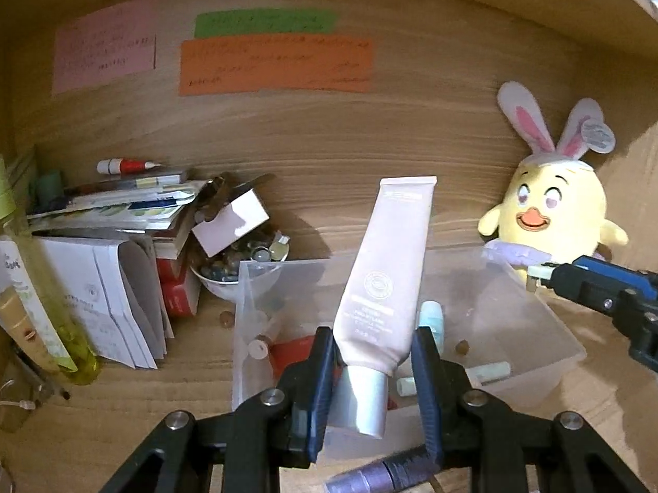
Q: Say the depth of the white tube at x=376, y=313.
A: Roughly 12.4 cm
Q: I need the width of the white tube at x=376, y=313.
A: Roughly 3.0 cm
